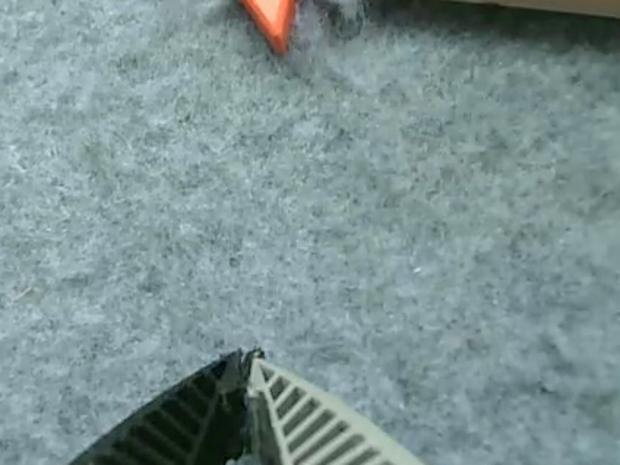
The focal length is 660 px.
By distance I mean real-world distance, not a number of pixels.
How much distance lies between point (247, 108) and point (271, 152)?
11mm

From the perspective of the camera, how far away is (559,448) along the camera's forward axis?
12.4 centimetres

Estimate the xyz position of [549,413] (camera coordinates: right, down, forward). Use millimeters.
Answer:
(44, 34, 125)

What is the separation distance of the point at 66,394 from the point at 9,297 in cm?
2.4

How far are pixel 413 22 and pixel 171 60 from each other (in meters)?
0.051

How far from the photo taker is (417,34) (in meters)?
0.141

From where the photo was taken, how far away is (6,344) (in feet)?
0.447

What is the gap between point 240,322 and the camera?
13.3 cm

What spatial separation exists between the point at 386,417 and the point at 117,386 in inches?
2.18

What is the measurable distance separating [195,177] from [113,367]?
4.3 cm

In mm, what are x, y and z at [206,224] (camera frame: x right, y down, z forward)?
(-22, -2, 137)

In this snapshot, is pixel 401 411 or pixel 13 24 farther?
pixel 13 24

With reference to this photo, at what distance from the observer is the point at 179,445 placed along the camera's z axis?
10.0cm

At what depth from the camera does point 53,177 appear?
141mm

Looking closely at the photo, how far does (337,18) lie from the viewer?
0.467ft

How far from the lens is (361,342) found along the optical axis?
13.0cm

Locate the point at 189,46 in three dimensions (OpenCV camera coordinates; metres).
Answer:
(-0.026, -0.040, 0.144)

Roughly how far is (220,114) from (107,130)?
0.082ft

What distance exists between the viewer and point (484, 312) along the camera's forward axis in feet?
0.425
